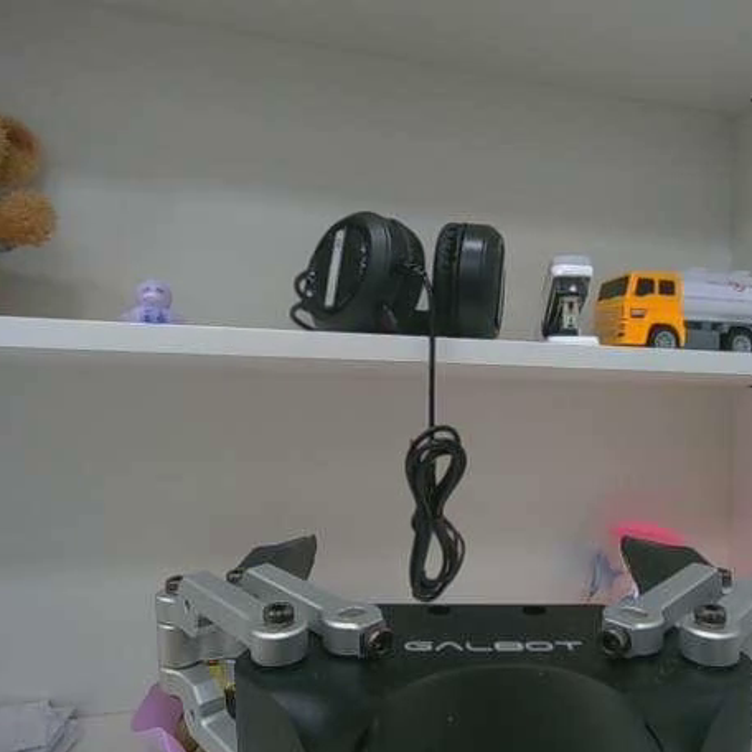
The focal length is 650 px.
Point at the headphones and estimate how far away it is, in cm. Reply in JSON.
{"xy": [365, 279], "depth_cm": 45.8}
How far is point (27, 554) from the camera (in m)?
0.59
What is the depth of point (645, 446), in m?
0.77
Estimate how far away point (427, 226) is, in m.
0.70
